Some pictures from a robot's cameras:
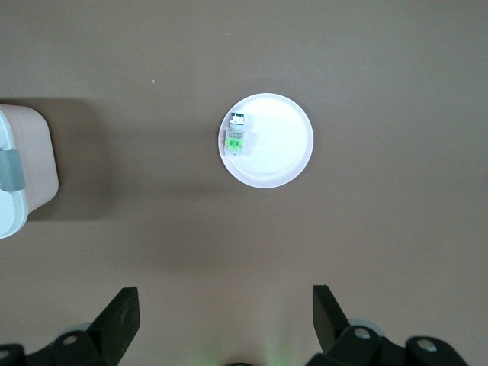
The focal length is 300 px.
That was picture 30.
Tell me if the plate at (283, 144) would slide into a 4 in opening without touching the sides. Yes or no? no
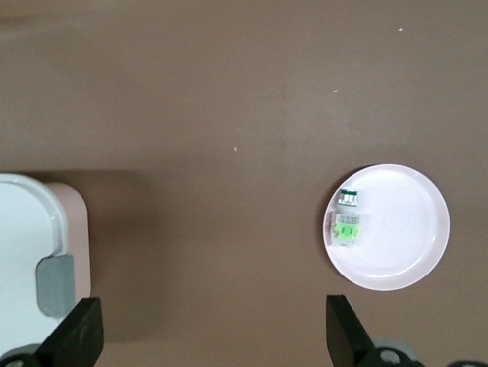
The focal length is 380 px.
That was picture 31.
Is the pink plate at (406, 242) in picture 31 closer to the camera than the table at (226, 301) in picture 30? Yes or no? yes
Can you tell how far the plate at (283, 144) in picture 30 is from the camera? 23 in
